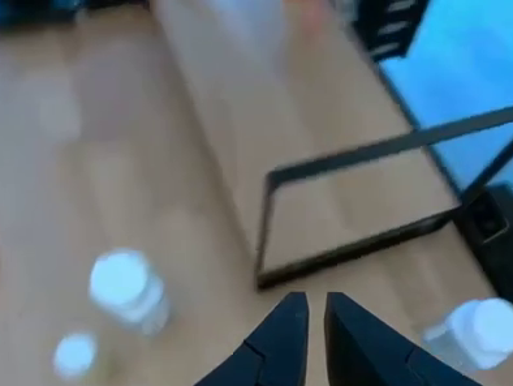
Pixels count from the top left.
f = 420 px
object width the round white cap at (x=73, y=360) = 2.9 centimeters
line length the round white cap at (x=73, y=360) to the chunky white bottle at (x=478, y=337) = 28.8 centimeters
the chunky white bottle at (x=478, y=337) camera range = 30.5 centimeters
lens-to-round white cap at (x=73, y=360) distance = 28.9 centimeters
